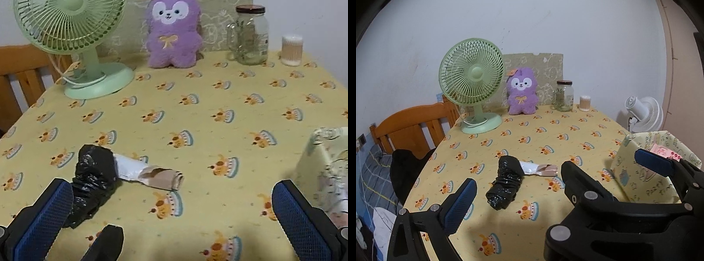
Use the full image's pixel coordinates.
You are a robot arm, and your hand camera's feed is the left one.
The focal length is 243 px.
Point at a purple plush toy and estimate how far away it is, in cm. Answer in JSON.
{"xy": [172, 27], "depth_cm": 54.5}
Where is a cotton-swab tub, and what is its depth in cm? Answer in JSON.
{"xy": [292, 48], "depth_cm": 52.1}
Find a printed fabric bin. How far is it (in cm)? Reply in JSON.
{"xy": [323, 157], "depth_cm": 14.8}
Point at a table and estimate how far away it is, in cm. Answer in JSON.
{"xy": [214, 118], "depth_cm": 38.2}
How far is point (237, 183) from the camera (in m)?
0.265
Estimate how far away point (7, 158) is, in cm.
33.7
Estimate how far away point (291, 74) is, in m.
0.499
